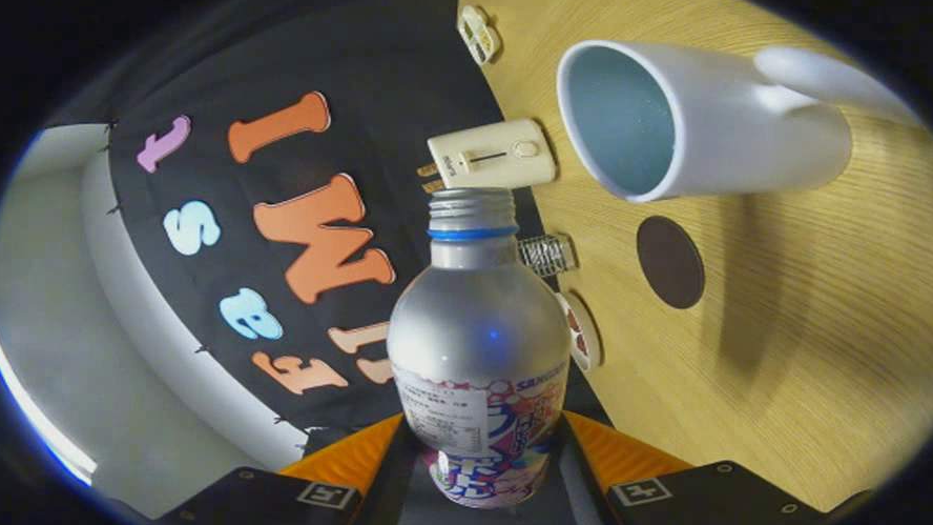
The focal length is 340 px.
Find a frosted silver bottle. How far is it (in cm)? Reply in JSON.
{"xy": [477, 335], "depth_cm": 9.6}
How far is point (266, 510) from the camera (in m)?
0.06
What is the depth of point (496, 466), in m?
0.11
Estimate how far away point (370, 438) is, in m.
0.12
